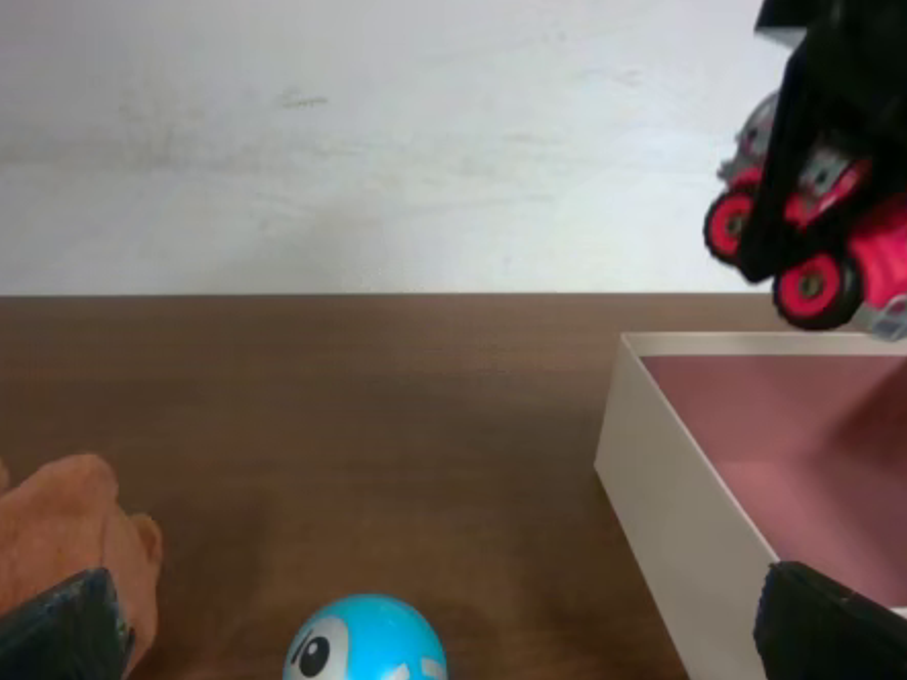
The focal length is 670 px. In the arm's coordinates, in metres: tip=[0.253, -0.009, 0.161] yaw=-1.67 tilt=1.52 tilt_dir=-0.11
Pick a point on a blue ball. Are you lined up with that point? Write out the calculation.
Blue ball: pixel (367, 658)
Going straight down, the gripper lands: below the picture
Offset right in the picture ~ -0.020 m
Offset up in the picture ~ 0.078 m
Picture right, in the arm's axes = (cos(yaw), sin(yaw)) = (cos(-1.67), sin(-1.67)) = (-0.099, -0.995)
Picture up, in the arm's axes = (-sin(yaw), cos(yaw)) = (0.995, -0.099)
Move = offset right * picture right + offset up * picture up = -0.020 * (-0.099, -0.995) + 0.078 * (0.995, -0.099) = (0.080, 0.012) m
Target = tip + move = (0.253, -0.009) + (0.080, 0.012) = (0.333, 0.003) m
Distance to move = sqrt(0.080**2 + 0.012**2) = 0.081 m
Lined up (within 0.02 m)? 0.081 >= 0.02, so no
